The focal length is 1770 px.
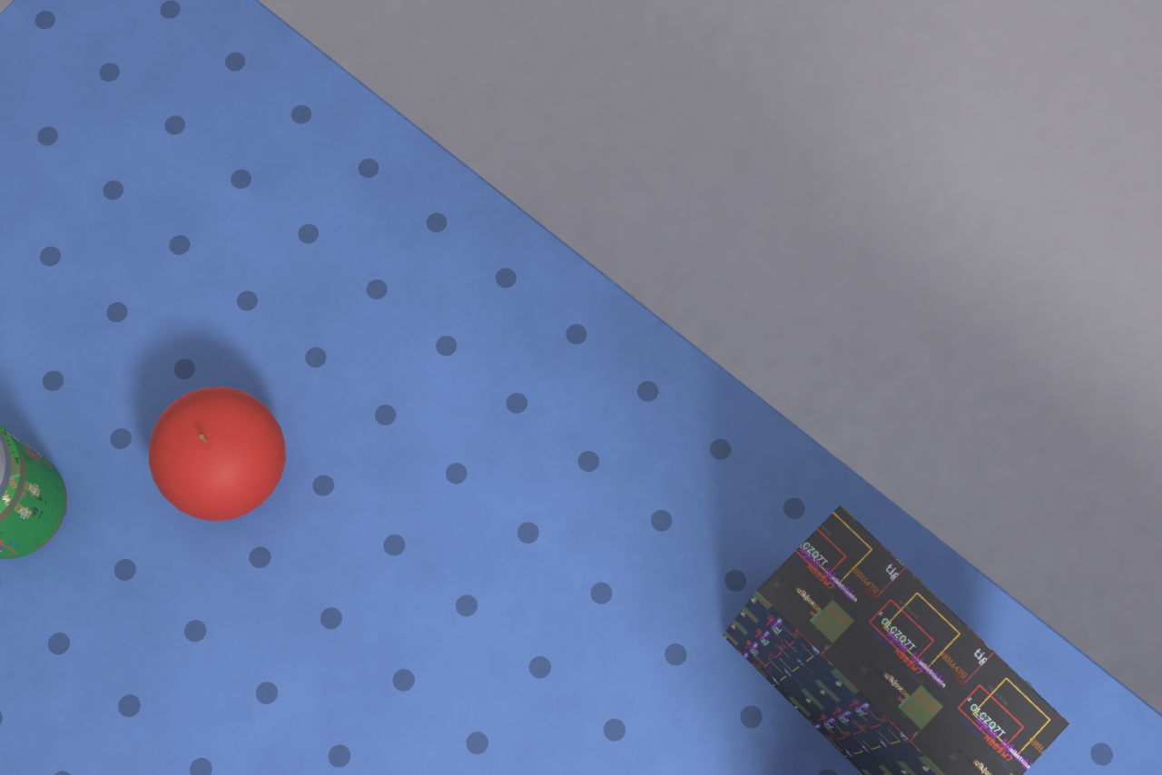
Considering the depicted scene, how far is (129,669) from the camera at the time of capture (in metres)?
1.09

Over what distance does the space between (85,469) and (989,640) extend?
1.880 ft

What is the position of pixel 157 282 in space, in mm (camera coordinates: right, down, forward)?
(-273, -68, 1146)

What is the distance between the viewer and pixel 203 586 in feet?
3.60

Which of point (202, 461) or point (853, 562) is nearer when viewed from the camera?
point (853, 562)

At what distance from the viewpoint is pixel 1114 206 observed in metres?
1.91

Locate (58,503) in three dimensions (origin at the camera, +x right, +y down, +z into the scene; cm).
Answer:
(-32.0, 7.1, 108.7)

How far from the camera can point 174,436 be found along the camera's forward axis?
3.437 ft

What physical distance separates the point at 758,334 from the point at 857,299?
0.11 meters

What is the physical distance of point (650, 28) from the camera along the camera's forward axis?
6.418ft

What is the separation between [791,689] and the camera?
103.9 centimetres

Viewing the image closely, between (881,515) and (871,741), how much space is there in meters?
0.19

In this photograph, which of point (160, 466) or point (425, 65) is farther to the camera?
point (425, 65)

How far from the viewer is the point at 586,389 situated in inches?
44.49

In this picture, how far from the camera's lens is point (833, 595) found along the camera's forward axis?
0.89 metres

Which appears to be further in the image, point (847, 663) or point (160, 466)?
point (160, 466)

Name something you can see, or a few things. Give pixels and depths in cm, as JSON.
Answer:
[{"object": "box", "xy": [888, 663], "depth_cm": 88.3}]

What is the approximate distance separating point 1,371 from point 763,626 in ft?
1.71
